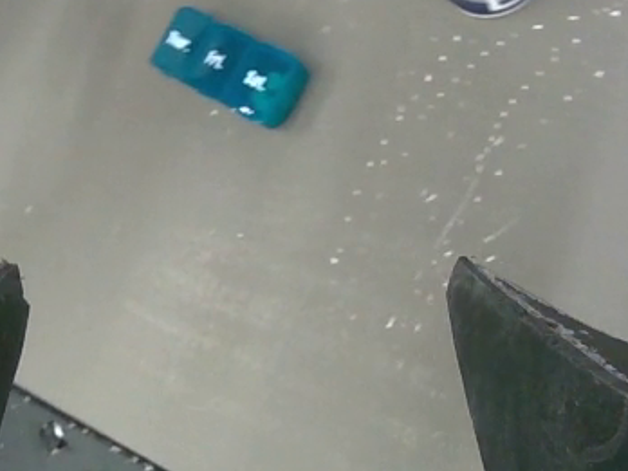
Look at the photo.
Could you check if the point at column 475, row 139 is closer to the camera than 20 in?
yep
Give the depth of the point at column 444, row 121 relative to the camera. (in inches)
14 in
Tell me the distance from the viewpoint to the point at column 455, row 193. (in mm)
343 mm
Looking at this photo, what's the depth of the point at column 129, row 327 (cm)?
40 cm
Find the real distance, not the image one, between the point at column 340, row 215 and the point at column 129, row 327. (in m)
0.14 m
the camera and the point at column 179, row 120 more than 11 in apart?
yep
